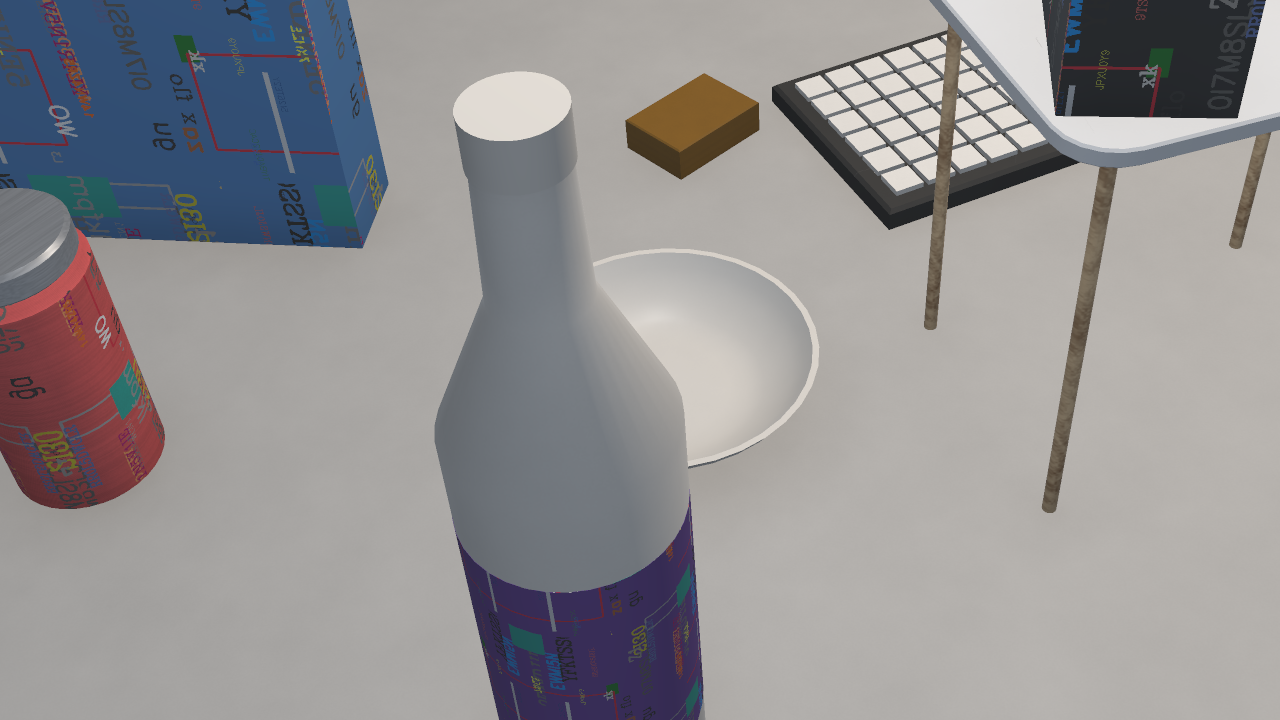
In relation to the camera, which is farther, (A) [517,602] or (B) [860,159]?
(B) [860,159]

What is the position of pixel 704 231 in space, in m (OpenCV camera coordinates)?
(0.034, -0.067, 0.827)

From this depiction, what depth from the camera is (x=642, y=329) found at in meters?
0.769

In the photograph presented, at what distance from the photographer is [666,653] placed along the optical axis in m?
0.519

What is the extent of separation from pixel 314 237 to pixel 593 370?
430mm

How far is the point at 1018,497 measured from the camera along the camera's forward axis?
0.685 metres

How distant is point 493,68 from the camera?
0.949 m

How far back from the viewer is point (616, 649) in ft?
1.644

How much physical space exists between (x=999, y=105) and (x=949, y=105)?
0.663 ft

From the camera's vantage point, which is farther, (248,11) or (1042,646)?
(248,11)

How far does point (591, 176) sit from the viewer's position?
2.845 ft

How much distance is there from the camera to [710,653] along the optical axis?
0.638m

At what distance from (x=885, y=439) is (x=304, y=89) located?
324 millimetres

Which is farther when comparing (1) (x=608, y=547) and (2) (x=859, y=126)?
(2) (x=859, y=126)

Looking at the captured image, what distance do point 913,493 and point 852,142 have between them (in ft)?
0.765

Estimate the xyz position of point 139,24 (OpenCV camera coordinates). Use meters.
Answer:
(-0.238, -0.160, 0.753)

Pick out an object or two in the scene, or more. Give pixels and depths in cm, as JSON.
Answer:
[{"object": "bottle", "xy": [563, 444], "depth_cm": 44.4}]

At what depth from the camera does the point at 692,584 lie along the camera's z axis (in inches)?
20.57
